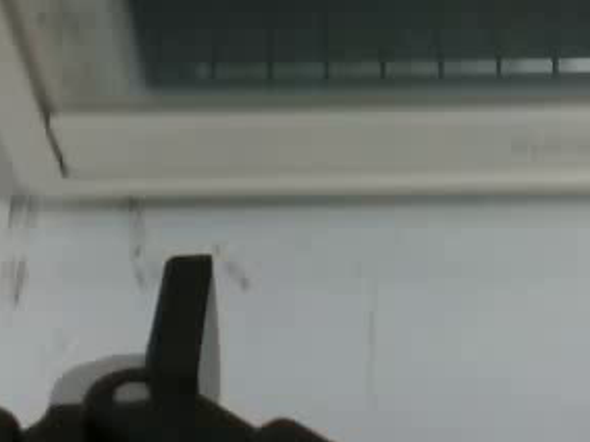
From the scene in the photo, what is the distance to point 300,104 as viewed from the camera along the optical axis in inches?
17.46

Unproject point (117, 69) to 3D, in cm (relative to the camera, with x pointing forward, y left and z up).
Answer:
(43.5, 6.2, 5.3)

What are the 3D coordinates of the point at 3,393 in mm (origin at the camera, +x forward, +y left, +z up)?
(460, 105, -62)

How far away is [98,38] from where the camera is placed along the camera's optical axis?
0.421m

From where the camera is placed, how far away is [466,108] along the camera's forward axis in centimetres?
43.5

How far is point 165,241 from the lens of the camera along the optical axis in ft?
1.602

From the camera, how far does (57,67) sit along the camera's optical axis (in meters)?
0.431

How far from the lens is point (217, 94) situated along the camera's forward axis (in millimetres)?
448

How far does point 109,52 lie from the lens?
42.8 cm

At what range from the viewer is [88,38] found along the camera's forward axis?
420 millimetres

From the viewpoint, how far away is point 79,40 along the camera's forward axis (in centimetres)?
42.1
